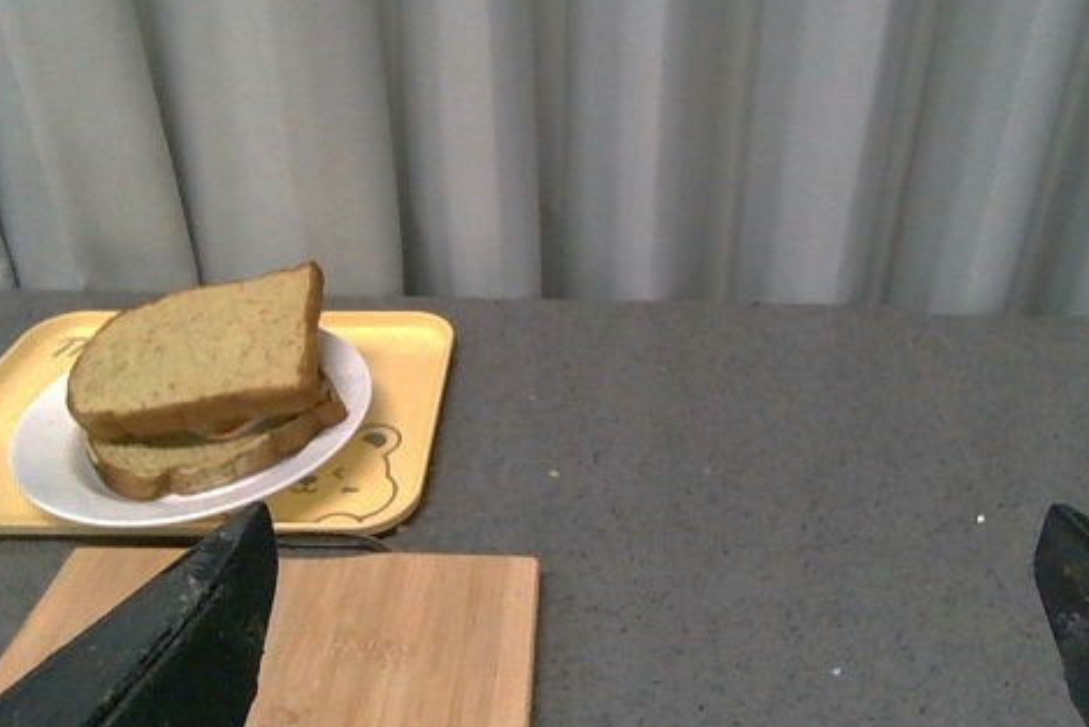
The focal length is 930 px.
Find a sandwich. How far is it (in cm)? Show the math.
Position in the image: (200, 389)
Edge pixels: (72, 417), (319, 363)
Size in the image = √((319 - 72)² + (417 - 363)²) = 253 px
Real size ≈ 13.6 cm
Depth = focal length × real size / size in the image = 930 × 13.6 / 253 = 50.0 cm
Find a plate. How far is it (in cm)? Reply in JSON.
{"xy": [56, 477], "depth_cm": 50.0}
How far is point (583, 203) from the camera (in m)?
0.718
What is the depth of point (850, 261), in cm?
71.1
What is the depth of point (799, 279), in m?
0.722
